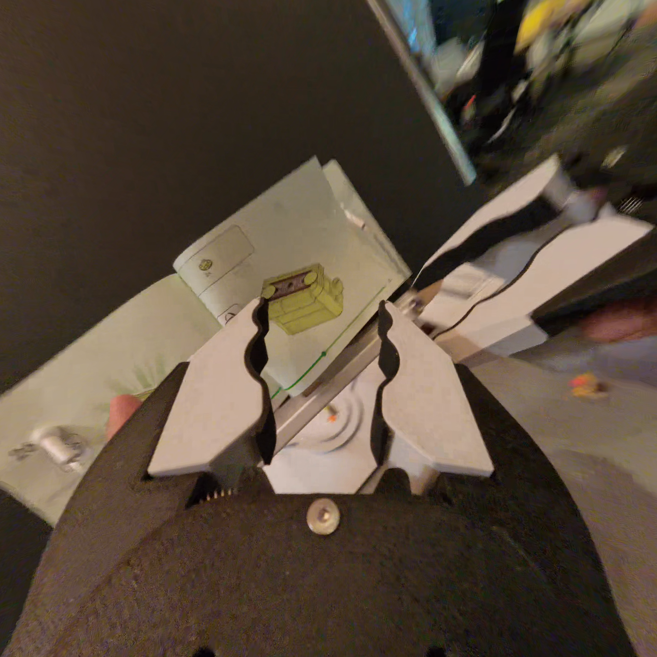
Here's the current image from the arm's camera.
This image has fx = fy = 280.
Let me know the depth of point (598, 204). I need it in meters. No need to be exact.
0.13 meters
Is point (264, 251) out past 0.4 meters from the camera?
no
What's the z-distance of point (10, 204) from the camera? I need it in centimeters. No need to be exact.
14 centimeters
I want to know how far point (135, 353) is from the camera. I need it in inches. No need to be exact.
6 inches
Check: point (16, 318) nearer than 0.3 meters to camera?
yes
